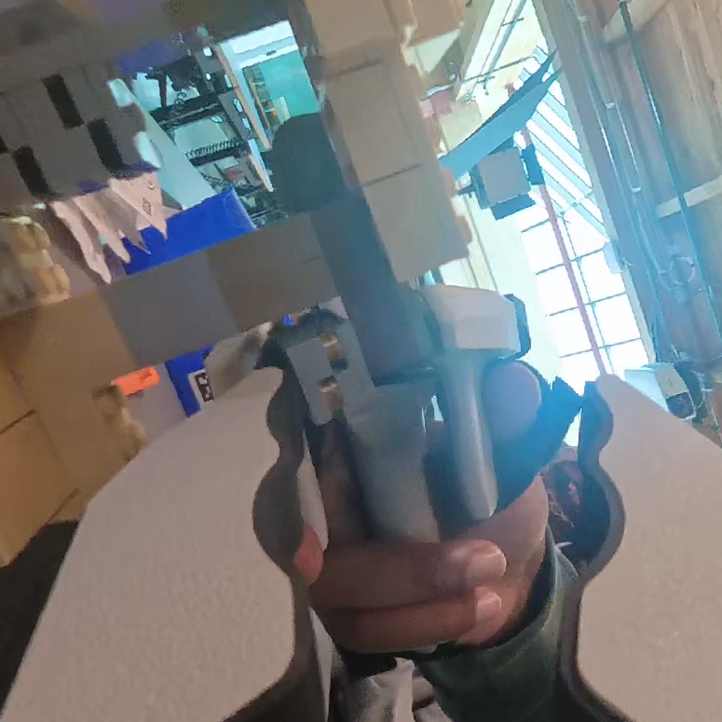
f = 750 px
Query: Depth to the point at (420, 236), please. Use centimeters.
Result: around 11.8cm
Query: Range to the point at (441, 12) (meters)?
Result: around 0.122m
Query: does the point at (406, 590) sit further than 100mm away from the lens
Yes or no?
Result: yes
